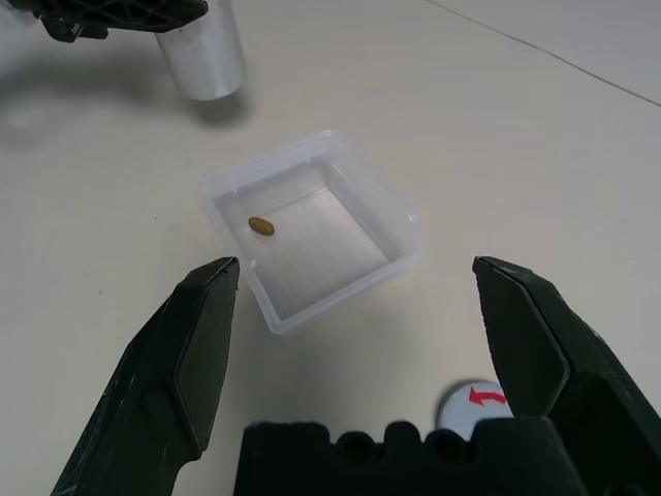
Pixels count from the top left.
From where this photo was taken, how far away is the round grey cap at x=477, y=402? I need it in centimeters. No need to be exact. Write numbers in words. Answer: Twenty-one centimetres
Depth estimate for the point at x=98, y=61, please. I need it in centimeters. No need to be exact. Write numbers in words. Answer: Forty-four centimetres
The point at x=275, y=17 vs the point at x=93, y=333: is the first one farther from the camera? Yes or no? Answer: Yes
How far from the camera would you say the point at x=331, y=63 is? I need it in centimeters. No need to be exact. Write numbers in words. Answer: Forty-three centimetres
